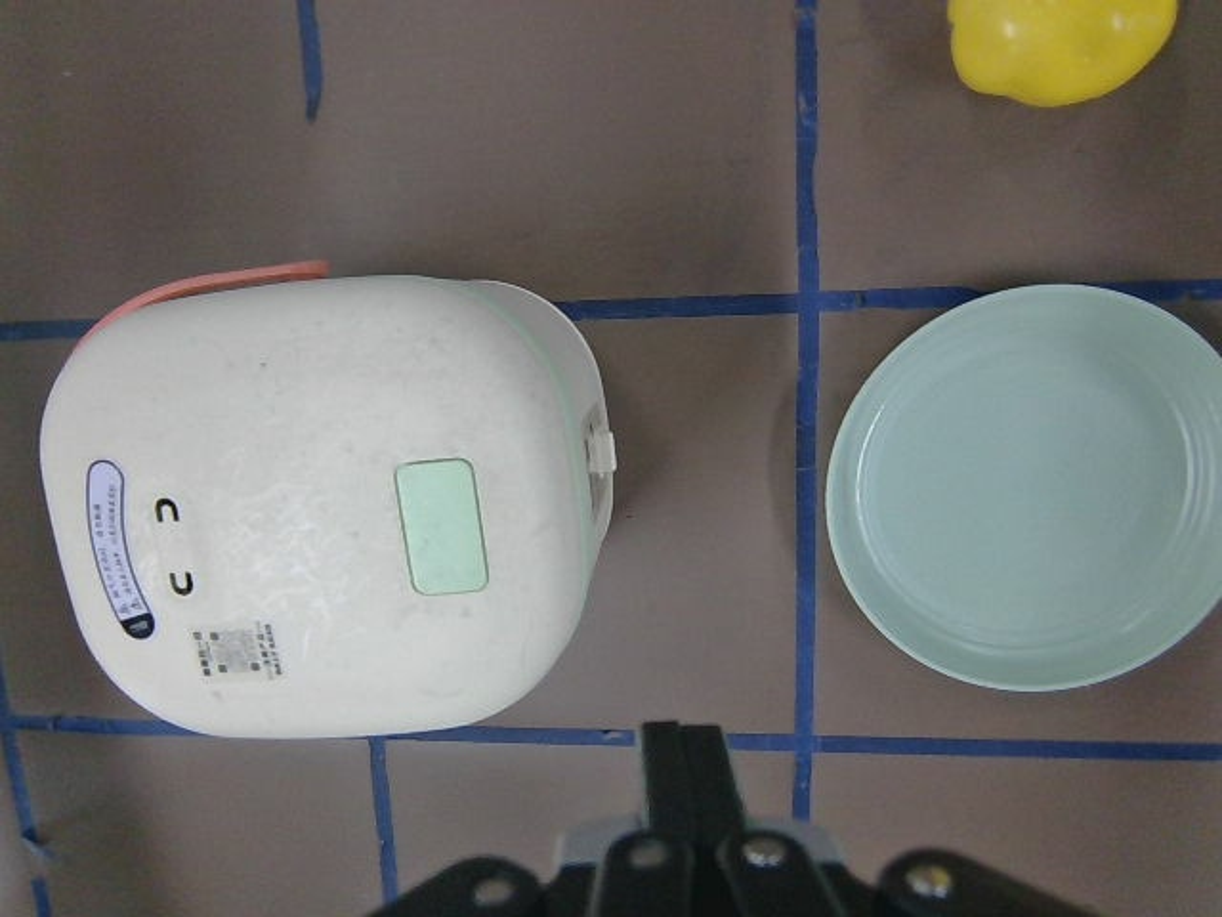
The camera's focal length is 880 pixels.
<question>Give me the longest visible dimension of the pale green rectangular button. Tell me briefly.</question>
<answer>Somewhere around 4.4cm.</answer>
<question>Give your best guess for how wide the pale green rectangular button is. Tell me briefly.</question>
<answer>2.5cm, roughly.</answer>
